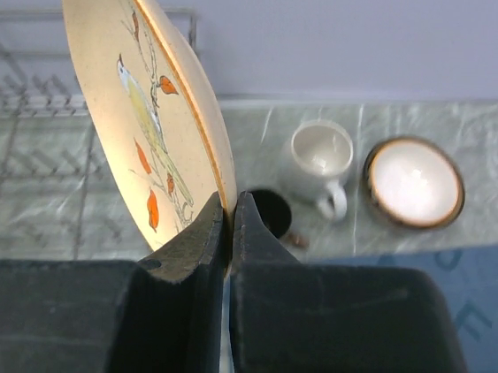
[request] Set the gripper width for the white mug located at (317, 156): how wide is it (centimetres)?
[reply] Close to 8.5 cm.
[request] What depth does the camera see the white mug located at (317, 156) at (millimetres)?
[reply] Somewhere near 478 mm.
